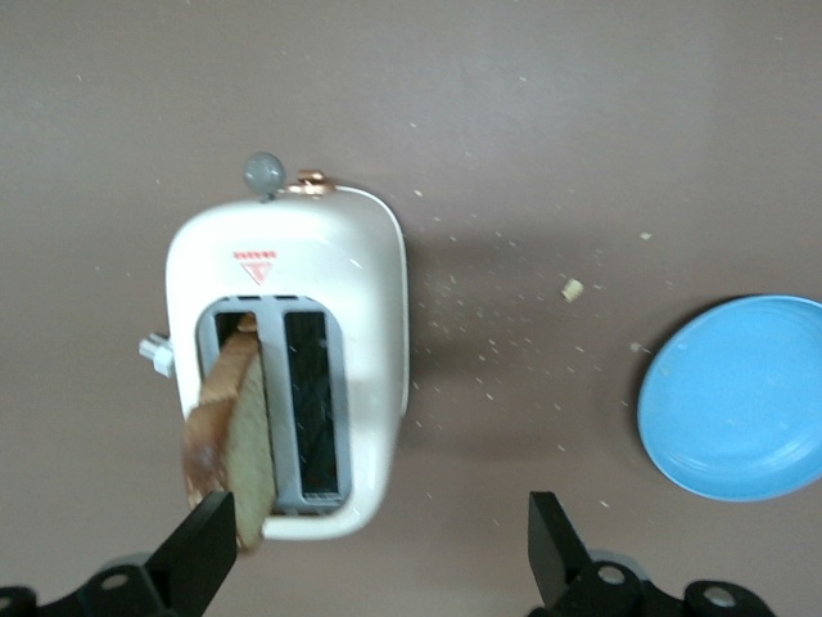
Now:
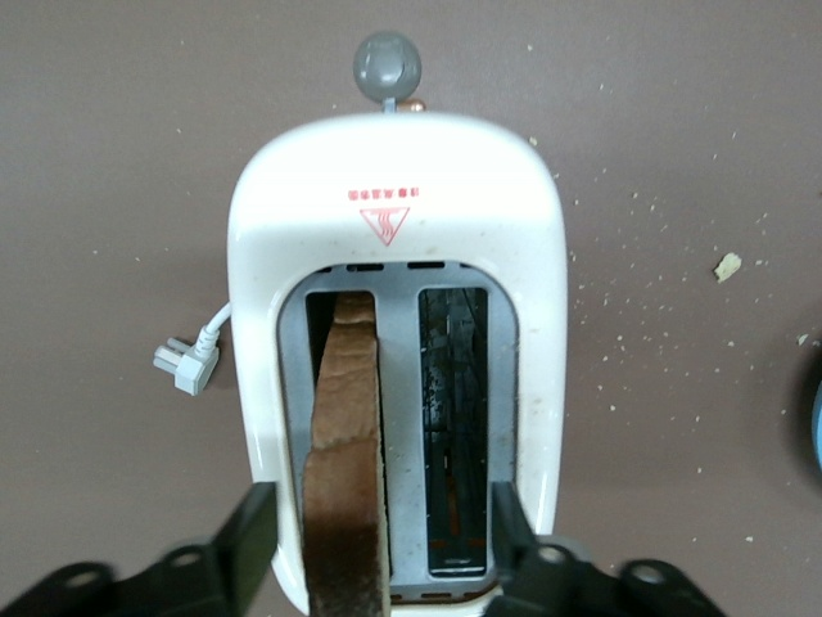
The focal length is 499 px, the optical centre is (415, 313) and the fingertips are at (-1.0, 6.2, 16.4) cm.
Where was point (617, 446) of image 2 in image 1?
[495, 427]
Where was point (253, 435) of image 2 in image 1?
[185, 401]
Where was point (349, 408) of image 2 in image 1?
[222, 381]
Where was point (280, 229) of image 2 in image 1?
[195, 274]
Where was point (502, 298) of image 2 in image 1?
[332, 319]
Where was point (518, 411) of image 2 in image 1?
[347, 391]
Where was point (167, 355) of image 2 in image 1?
[148, 346]
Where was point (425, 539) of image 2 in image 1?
[299, 473]
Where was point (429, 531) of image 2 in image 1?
[301, 468]
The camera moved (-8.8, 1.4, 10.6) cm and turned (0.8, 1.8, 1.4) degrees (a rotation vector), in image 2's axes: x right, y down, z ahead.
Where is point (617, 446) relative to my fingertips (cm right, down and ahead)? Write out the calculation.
In image 1: (495, 427)
Lens distortion: small
Corrected for the turn = (495, 427) rotated by (-0.8, -1.8, -1.4) degrees = (482, 432)
Disparity in x = 482 - 617 = -135 px
Pixels from centre = 482 - 415 = 67 px
Depth = (focal length × move right - pixels from centre × move ahead) / disparity = (499 × (-8.8) - 67 × 10.6) / (-135) = (-4391.2 - 710.2) / (-135) = -5101.4 / (-135) = 37.8 cm
Right of the camera = (x - centre x) × depth / focal length = (617 - 415) × 37.8 / 499 = 15.3 cm
Down from the camera = (y - centre y) × depth / focal length = (446 - 313) × 37.8 / 499 = 10.1 cm
Offset = (right, down, depth) - fingertips = (15.3, 10.1, 37.8) - (-1.0, 6.2, 16.4) = (16.3, 3.9, 21.4) cm
Between the fingers? no
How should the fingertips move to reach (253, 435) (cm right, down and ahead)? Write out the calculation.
In image 1: (185, 401)
Lens distortion: small
Corrected for the turn = (185, 401) rotated by (-0.8, -1.8, -1.4) degrees = (167, 415)
Disparity in x = 167 - 253 = -86 px
Pixels from centre = 167 - 415 = -248 px
Depth = (focal length × move right - pixels from centre × move ahead) / disparity = (499 × (-8.8) - (-248) × 10.6) / (-86) = (-4391.2 - (-2628.8)) / (-86) = -1762.4 / (-86) = 20.5 cm
Right of the camera = (x - centre x) × depth / focal length = (253 - 415) × 20.5 / 499 = -6.7 cm
Down from the camera = (y - centre y) × depth / focal length = (435 - 313) × 20.5 / 499 = 5.0 cm
Offset = (right, down, depth) - fingertips = (-6.7, 5.0, 20.5) - (-1.0, 6.2, 16.4) = (-5.7, -1.2, 4.1) cm
Between the fingers? no
